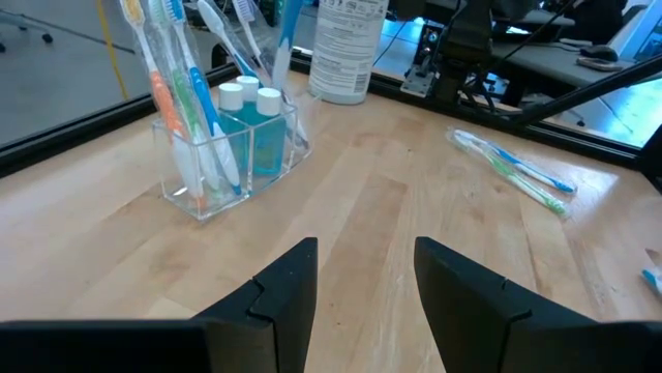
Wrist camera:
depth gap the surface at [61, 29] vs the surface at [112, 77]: 23.2 inches
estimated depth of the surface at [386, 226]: 13.4 inches
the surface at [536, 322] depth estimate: 2.2 inches
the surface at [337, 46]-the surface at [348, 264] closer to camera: The surface at [348, 264]
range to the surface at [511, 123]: 23.5 inches
